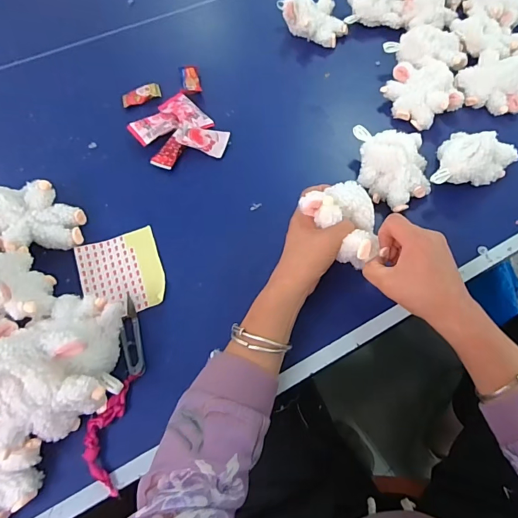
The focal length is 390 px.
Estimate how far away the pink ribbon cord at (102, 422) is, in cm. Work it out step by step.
Edge pixels: (131, 375), (110, 496)
True span ≈ 13.2 cm
Span in the image = √((131 − 110)² + (496 − 375)²) = 123 px
Distance = focal length × true span ÷ span in the image = 390 × 13.2 ÷ 123 = 41.9 cm
